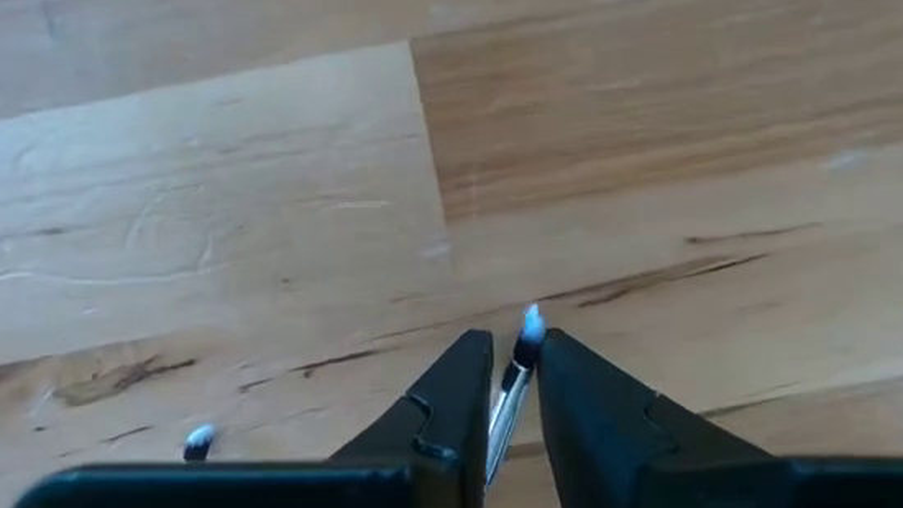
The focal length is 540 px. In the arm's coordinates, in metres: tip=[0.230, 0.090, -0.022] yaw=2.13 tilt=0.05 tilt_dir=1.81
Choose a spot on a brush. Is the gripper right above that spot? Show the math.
Brush: pixel (504, 411)
Going straight down, the gripper lands at: (521, 347)
Gap right in the picture: about -0.005 m
Gap up in the picture: about -0.005 m
Picture right, in the arm's axes = (cos(yaw), sin(yaw)) = (cos(2.13), sin(2.13)) = (-0.531, 0.848)
Picture up, in the arm's axes = (-sin(yaw), cos(yaw)) = (-0.848, -0.531)
Move = gap right * picture right + gap up * picture up = -0.005 * (-0.531, 0.848) + (-0.005) * (-0.848, -0.531) = (0.007, -0.002) m
Target = tip + move = (0.230, 0.090) + (0.007, -0.002) = (0.237, 0.088) m
Length of the move = sqrt(0.007^2 + (-0.002)^2) = 0.007 m
Lined up (within 0.02 m)? 0.007 < 0.02, so yes
